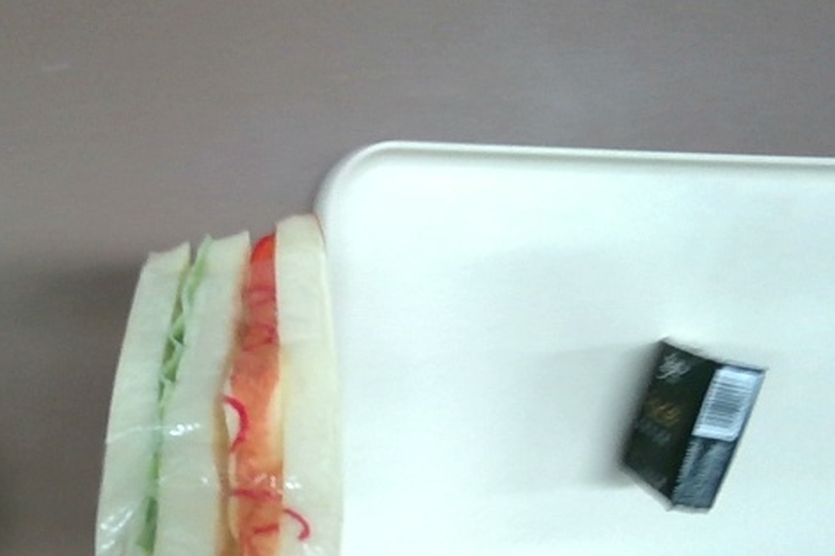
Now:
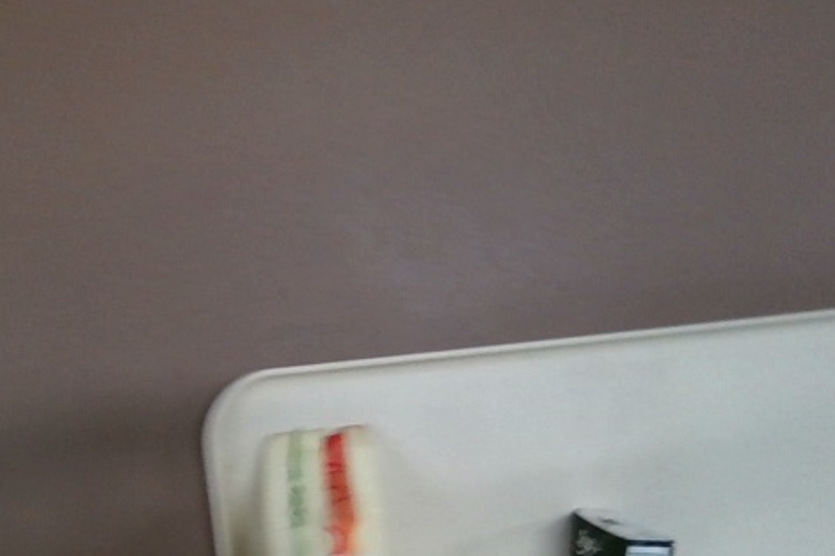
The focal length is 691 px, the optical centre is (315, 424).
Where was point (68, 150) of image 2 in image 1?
out of view
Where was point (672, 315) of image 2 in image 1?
[818, 147]
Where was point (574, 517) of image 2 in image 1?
[662, 345]
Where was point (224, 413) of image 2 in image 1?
[339, 186]
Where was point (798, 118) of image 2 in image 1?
out of view
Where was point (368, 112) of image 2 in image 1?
out of view
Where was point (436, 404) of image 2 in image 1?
[551, 207]
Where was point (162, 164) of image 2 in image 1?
out of view
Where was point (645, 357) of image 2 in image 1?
[776, 190]
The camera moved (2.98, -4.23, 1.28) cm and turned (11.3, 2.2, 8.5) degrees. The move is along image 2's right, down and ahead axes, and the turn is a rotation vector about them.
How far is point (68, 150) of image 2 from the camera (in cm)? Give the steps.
Same point in image 1: out of view, so can't triangulate
Depth by eye ≈ 31.4 cm
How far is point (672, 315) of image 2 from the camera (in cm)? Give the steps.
Same point in image 1: (818, 147)
Lens distortion: small
With the camera's turn undone = (818, 147) rotated by (-11.3, -2.2, -8.5) degrees = (716, 238)
Disparity in y = 238 − 315 = -77 px
Pixels from centre = 238 − 424 = -186 px
Depth = (focal length × move down − pixels from centre × move ahead) / disparity = (691 × (-4.23) − (-186) × 1.28) / (-77) = (-2922.93 − (-238.08)) / (-77) = -2684.85 / (-77) = 34.9 cm
